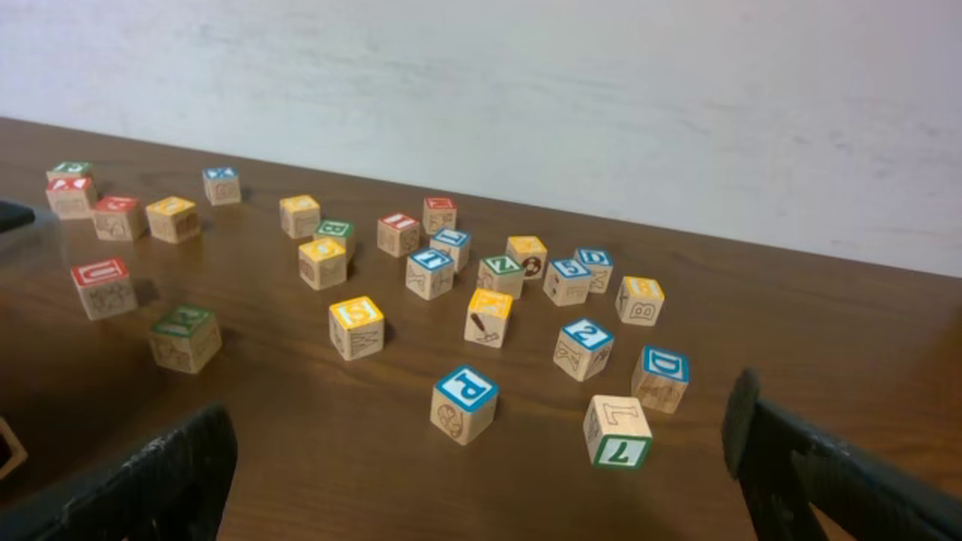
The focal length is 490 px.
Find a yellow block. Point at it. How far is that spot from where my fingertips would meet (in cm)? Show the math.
Where the fingertips would meet: pixel (475, 447), depth ~ 9.5 cm
Yellow block: pixel (355, 313), depth ~ 34.6 cm
Ahead = object depth - fingertip depth = 34.6 - 9.5 = 25.1 cm
Right of the fingertips ~ -8.5 cm
Down from the fingertips ~ -0.3 cm
Straight-line distance = sqrt(ahead**2 + right**2 + down**2) = sqrt(25.1**2 + (-8.5)**2 + (-0.3)**2) = 26.5 cm
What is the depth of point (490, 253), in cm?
50.7
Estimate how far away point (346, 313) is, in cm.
34.4
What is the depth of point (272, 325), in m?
0.370
